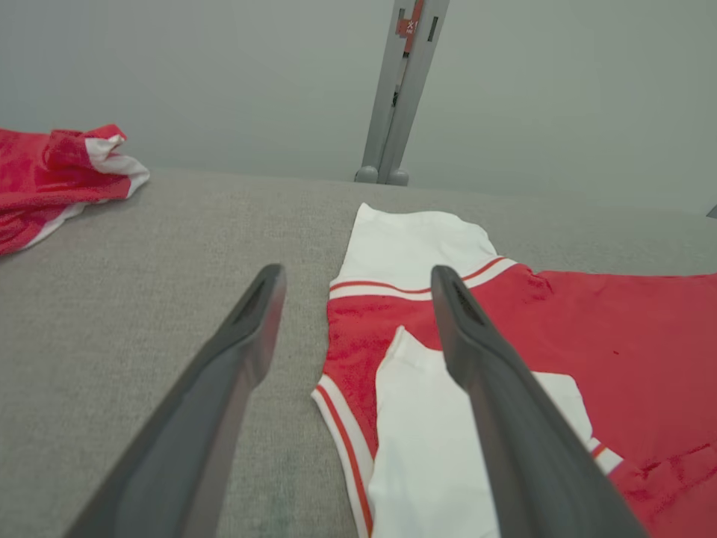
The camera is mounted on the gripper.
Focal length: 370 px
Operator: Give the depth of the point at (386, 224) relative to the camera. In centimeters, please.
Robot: 33.1 centimeters
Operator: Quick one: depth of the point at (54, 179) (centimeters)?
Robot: 26.9 centimeters
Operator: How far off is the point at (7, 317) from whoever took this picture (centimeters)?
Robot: 20.4 centimeters
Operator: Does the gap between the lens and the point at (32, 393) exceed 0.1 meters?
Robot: yes
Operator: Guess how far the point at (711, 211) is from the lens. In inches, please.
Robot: 38.7 inches
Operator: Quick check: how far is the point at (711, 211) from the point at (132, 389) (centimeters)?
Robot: 136.9 centimeters
